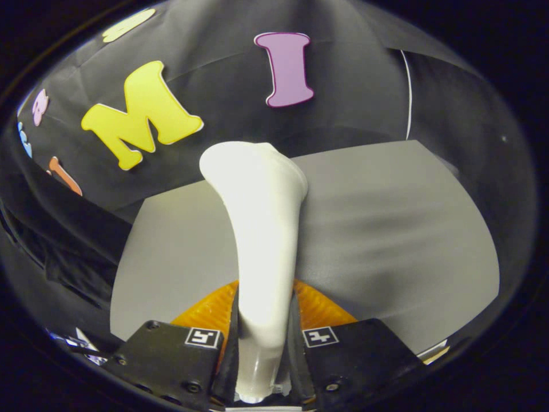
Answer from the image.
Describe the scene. A black and orange gripper holds a smooth white object with a long body and a wider, rounded end. Behind it is a grey surface in front of dark fabric. Colourful letter shapes are attached to the fabric, seen through a wide-angle lens.
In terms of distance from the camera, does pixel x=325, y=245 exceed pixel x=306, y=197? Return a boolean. False
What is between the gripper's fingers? A smooth white object with a long body is between the gripper's fingers.
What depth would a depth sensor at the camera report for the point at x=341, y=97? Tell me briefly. 47.4 centimetres from the camera.
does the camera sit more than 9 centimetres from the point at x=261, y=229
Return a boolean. True
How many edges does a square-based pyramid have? A square-based pyramid has eight edges.
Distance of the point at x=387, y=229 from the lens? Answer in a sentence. The depth is 18.3 centimetres.
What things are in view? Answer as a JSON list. ["white object with a wide rounded end", "black and orange gripper", "grey surface", "dark fabric", "yellow letter M", "purple letter I", "other small colourful shapes"]
